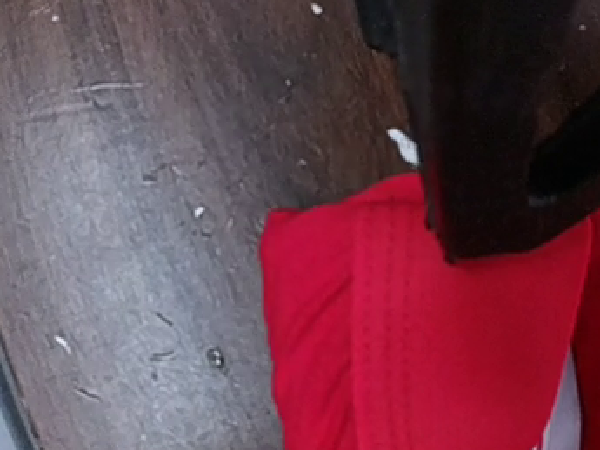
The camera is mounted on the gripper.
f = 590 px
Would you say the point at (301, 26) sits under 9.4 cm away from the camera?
no

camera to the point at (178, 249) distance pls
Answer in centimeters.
roughly 11.3 cm

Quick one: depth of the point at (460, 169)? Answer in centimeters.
roughly 5.5 cm

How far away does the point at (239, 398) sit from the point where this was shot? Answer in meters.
roughly 0.109 m

